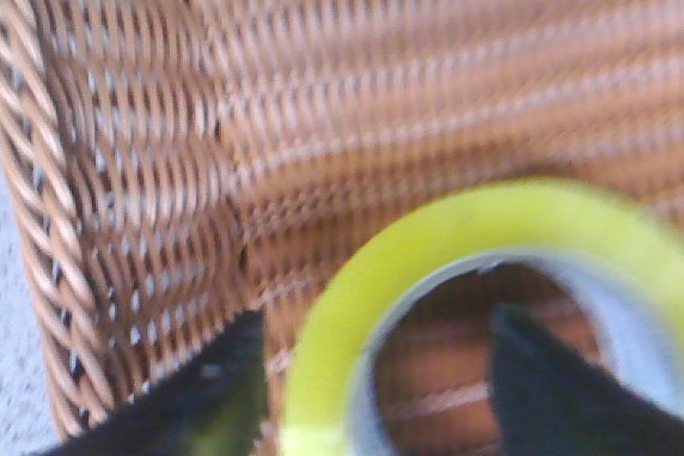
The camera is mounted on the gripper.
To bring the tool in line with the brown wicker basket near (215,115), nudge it left.
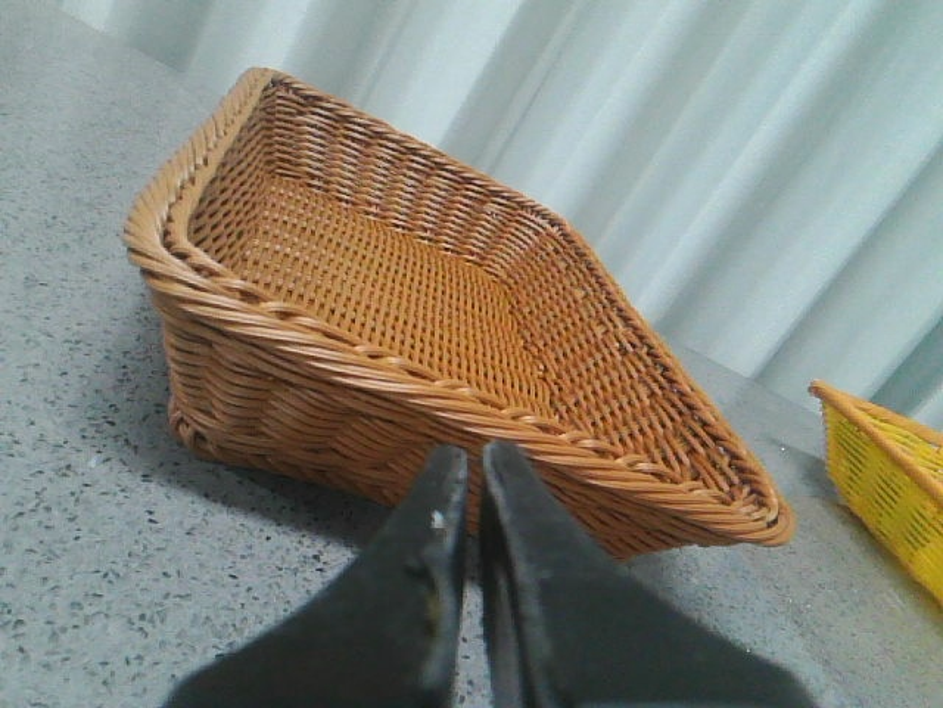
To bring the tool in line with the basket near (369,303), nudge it left.
